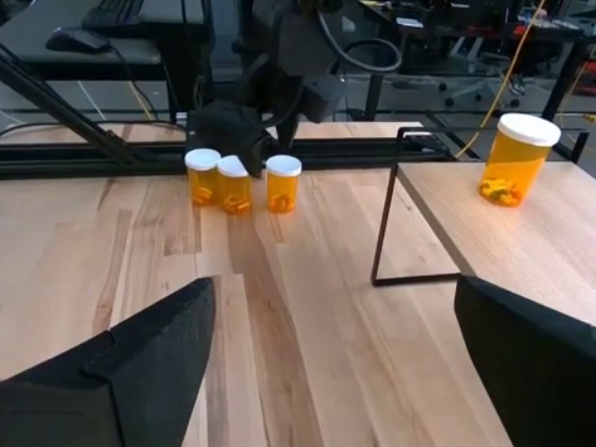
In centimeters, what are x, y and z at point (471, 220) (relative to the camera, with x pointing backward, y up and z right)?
(-31.5, 0.2, 13.5)

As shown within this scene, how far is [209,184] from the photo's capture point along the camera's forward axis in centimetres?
52.8

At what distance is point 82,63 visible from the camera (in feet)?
2.669

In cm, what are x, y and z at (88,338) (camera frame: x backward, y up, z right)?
(-36.8, -10.4, -18.9)

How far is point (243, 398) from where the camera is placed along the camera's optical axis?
33.6 cm

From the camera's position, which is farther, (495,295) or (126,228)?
(126,228)

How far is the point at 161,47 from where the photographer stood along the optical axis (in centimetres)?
85.0

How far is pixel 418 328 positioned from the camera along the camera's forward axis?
41.1 cm

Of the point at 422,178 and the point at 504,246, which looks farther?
the point at 422,178

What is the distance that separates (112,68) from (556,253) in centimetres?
86.1

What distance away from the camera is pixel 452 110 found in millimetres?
3260

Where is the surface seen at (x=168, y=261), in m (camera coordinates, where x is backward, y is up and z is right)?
(-0.457, -0.042, -0.145)

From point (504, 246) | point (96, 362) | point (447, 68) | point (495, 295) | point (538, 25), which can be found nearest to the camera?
point (96, 362)

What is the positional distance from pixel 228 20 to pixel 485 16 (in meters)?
1.987

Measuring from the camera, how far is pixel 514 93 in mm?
3372

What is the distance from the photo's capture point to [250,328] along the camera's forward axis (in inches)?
15.49

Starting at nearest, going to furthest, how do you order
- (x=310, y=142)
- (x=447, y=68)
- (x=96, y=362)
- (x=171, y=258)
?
(x=96, y=362), (x=171, y=258), (x=310, y=142), (x=447, y=68)

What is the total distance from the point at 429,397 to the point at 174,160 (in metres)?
0.453

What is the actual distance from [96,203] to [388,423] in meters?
0.434

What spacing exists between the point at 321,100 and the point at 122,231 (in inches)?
11.09

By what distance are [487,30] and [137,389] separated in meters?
2.452

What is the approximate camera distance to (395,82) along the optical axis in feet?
11.350

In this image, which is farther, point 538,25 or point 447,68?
point 447,68
